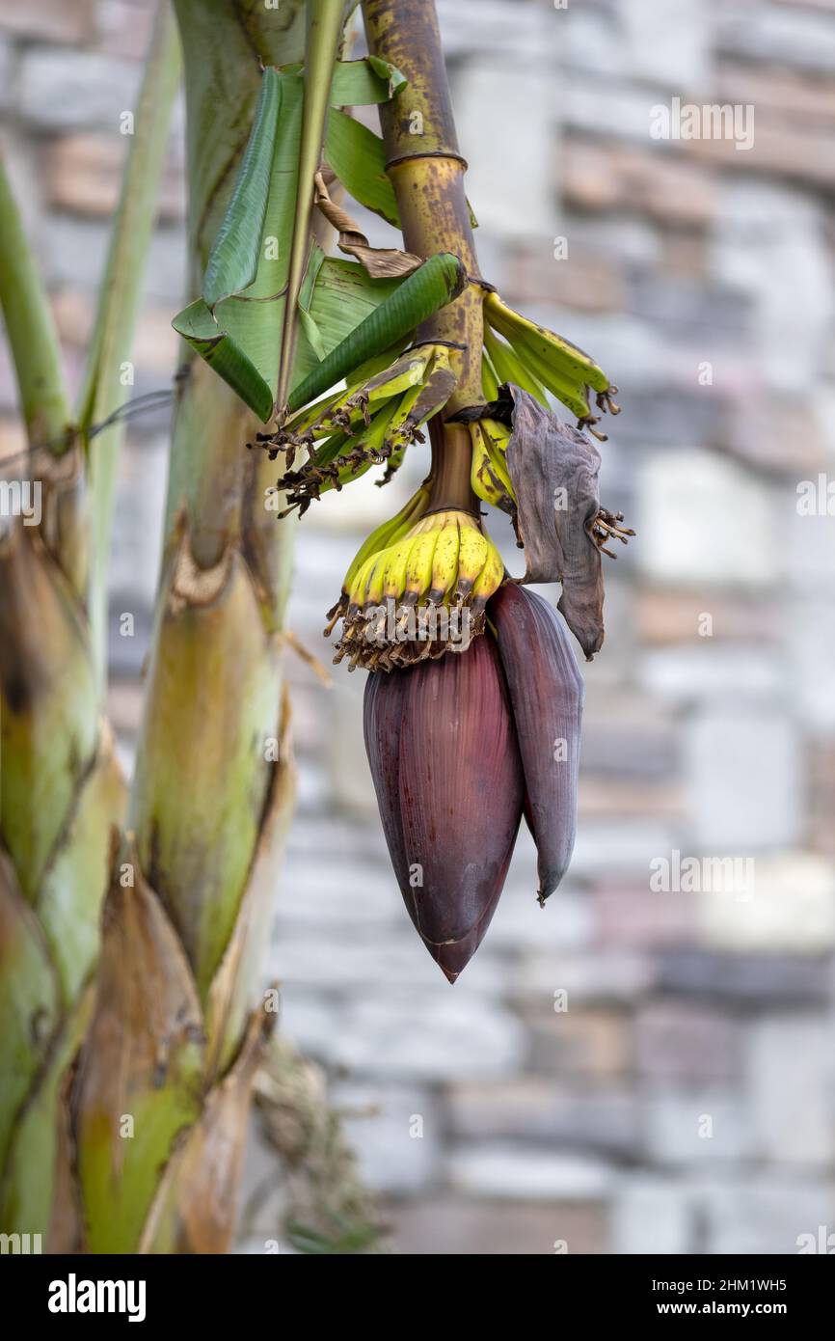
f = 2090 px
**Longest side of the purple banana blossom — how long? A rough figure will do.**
close to 198 millimeters

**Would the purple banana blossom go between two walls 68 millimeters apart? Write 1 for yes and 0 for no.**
0

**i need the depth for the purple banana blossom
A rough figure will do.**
Estimated at 1078 millimeters.

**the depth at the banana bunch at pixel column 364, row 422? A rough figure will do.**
Depth: 1063 millimeters.

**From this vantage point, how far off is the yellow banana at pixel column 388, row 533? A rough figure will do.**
Depth: 1143 millimeters.

